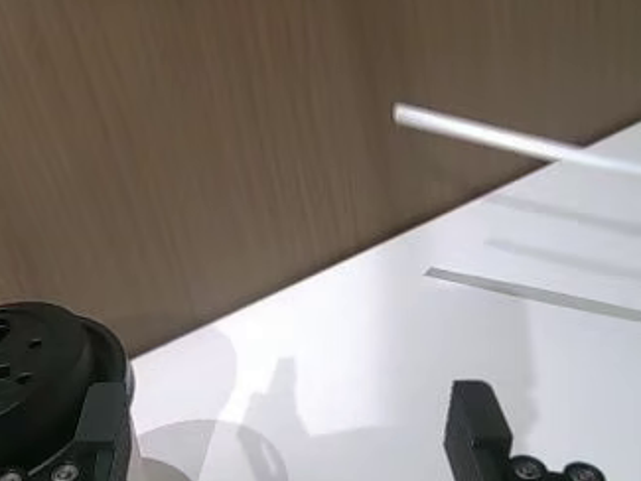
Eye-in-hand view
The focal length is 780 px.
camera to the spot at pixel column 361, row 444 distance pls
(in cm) It's about 29.4cm away.
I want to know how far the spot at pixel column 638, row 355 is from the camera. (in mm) Approximately 321mm.
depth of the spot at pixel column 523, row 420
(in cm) Its depth is about 29.5cm.
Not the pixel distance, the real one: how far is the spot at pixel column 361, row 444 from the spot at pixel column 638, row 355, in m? Around 0.119m.
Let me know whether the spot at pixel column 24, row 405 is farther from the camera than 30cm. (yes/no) No.
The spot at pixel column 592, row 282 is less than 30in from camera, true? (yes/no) Yes.
